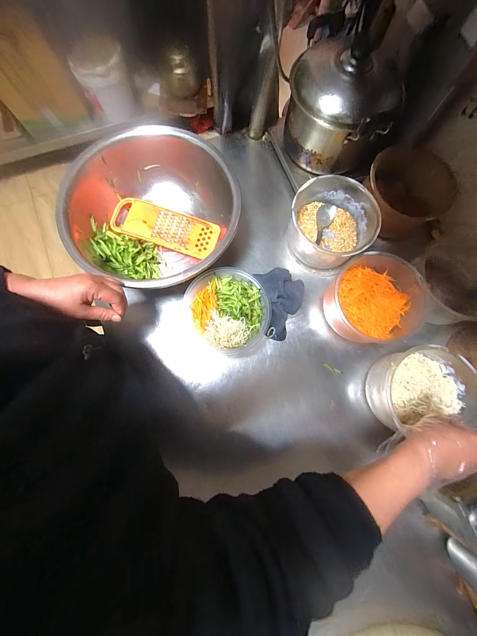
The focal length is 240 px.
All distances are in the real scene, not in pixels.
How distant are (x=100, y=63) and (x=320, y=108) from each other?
127.1cm

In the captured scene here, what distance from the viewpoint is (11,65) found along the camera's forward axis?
1.058 meters

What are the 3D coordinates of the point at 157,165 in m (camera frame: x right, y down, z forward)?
(-0.182, -0.341, 0.546)

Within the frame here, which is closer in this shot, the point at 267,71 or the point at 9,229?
the point at 267,71

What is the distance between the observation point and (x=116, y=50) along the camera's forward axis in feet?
3.595

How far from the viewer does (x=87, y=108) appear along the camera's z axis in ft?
4.164

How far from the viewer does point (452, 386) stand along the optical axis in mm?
470

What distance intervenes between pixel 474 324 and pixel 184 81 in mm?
1794

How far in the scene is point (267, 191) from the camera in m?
0.628

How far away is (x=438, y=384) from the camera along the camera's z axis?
1.540ft

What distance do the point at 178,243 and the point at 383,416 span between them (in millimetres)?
550

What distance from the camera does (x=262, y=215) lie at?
2.000 feet

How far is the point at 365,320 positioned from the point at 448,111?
435mm

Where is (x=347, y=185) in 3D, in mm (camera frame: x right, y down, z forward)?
(228, -278, 511)

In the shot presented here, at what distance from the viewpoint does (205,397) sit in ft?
1.648

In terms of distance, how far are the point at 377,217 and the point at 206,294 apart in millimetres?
385

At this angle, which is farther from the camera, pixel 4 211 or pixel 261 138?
pixel 4 211

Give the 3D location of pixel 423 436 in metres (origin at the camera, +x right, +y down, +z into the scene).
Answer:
(0.248, 0.159, 0.327)

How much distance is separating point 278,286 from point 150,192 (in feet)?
1.253

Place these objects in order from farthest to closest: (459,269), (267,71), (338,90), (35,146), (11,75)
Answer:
1. (35,146)
2. (11,75)
3. (459,269)
4. (267,71)
5. (338,90)

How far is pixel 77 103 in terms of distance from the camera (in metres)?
1.245

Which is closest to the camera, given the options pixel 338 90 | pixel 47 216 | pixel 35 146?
pixel 338 90

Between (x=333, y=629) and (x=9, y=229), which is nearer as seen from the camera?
(x=333, y=629)
